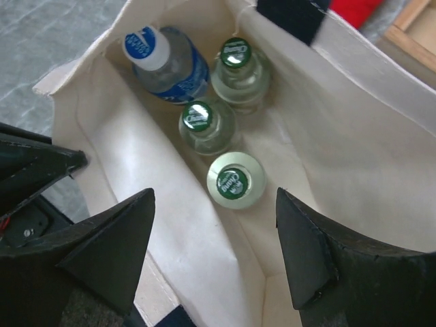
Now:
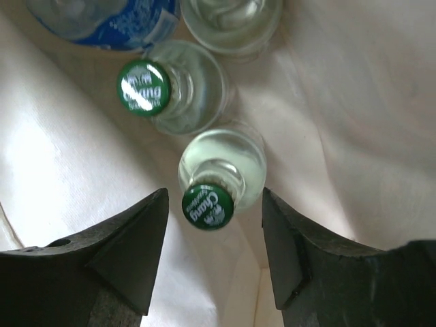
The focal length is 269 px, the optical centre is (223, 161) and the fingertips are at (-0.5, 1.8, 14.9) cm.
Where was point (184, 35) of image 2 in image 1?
[211, 94]
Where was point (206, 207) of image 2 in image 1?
[231, 182]
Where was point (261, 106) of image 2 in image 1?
[259, 146]
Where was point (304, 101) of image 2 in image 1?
[290, 141]
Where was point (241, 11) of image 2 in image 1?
[246, 80]
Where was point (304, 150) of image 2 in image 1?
[292, 176]
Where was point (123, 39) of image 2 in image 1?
[182, 94]
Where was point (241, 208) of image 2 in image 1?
[250, 200]
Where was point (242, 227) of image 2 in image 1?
[248, 240]
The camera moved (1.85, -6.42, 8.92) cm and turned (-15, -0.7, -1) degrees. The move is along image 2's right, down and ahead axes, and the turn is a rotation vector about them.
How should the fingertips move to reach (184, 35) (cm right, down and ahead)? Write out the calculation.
Match in image 1: (211, 94)
Lens distortion: small
Corrected for the turn = (211, 94) rotated by (15, 0.7, 1) degrees = (215, 12)
Parallax in x = 215 − 184 = 31 px
Pixels from centre = 215 − 223 = -8 px
Depth = (focal length × move right − pixels from centre × move ahead) / parallax = (269 × 1.85 − (-8) × 8.92) / 31 = (497.65 − (-71.36)) / 31 = 569.01 / 31 = 18.4 cm
Right of the camera ≈ -2.7 cm
Down from the camera ≈ -8.8 cm
From the fingertips = (right, down, depth) − fingertips = (-2.7, -8.8, 18.4) − (-0.5, 1.8, 14.9) = (-2.2, -10.6, 3.5) cm
Is that point where the fingertips would close? no
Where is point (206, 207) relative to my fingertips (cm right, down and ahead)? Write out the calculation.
Match in image 1: (231, 182)
Lens distortion: small
Corrected for the turn = (231, 182) rotated by (15, 0.7, 1) degrees = (235, 111)
Parallax in y = 111 − 207 = -96 px
Pixels from centre = 111 − 161 = -50 px
Depth = (focal length × move down − pixels from centre × move ahead) / parallax = (269 × (-6.42) − (-50) × 8.92) / (-96) = (-1726.98 − (-446)) / (-96) = -1280.98 / (-96) = 13.3 cm
Right of the camera = (x − centre x) × depth / focal length = (206 − 223) × 13.3 / 269 = -0.8 cm
Down from the camera = (y − centre y) × depth / focal length = (207 − 161) × 13.3 / 269 = 2.3 cm
From the fingertips = (right, down, depth) − fingertips = (-0.8, 2.3, 13.3) − (-0.5, 1.8, 14.9) = (-0.3, 0.5, -1.6) cm
Is that point where the fingertips would close? yes
